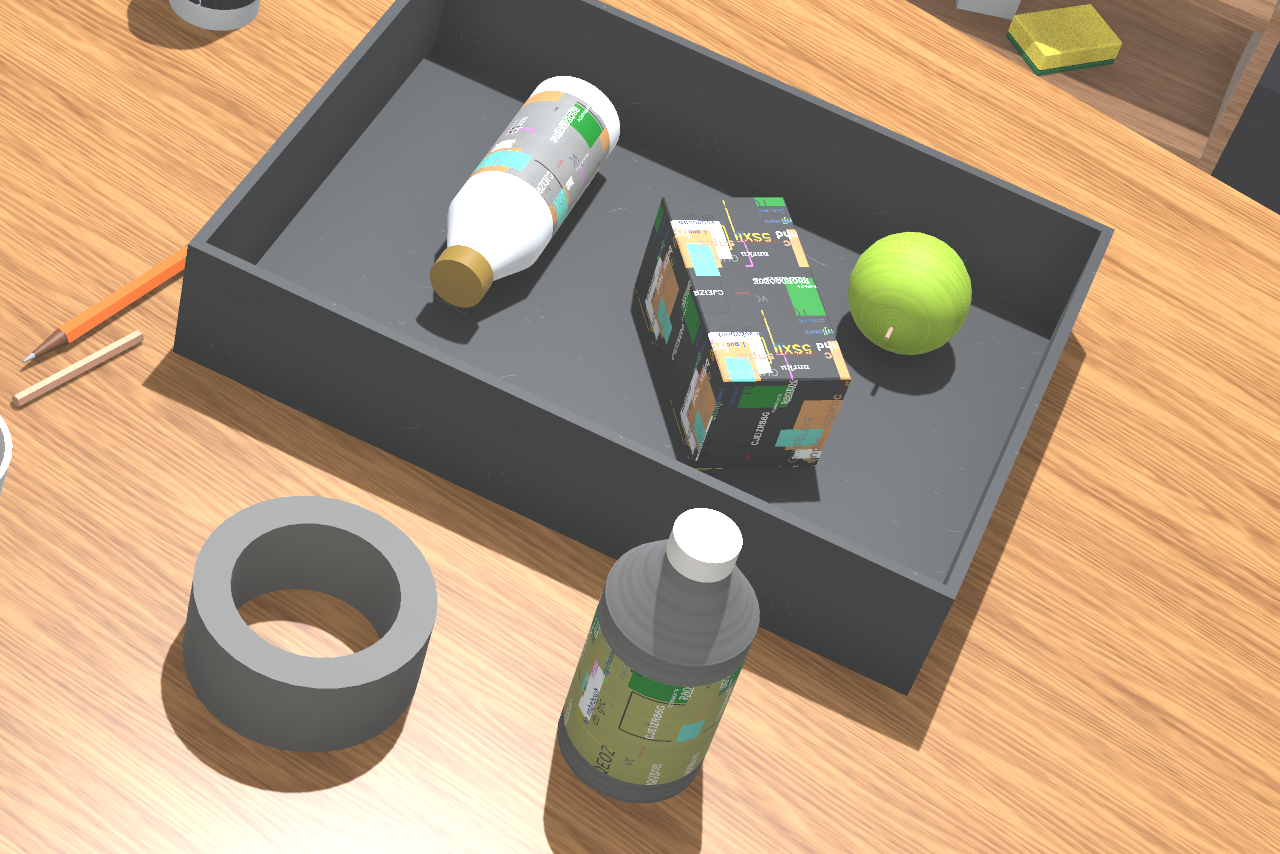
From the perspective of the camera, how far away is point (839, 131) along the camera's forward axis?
1.45 metres

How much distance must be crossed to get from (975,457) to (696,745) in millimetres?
291

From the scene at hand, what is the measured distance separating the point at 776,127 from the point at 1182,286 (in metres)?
0.26

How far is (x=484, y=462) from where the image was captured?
4.225ft

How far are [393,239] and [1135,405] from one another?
1.357ft

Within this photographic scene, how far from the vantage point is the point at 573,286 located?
1.41 meters

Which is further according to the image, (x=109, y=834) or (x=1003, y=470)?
(x=1003, y=470)

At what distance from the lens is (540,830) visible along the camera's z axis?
3.871 ft

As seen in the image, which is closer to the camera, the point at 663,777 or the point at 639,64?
the point at 663,777

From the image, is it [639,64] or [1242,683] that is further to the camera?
[639,64]

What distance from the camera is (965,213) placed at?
1.46 m

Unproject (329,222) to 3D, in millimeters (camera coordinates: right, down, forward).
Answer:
(-164, -108, 1406)

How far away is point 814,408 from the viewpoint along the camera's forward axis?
1.33 metres

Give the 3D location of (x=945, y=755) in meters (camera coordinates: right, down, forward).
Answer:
(0.145, 0.156, 1.260)

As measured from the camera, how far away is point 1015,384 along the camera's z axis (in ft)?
4.73

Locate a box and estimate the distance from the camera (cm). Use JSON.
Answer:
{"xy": [740, 333], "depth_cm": 132.0}

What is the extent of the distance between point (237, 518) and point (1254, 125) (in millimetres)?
1844

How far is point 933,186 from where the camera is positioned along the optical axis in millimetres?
1453
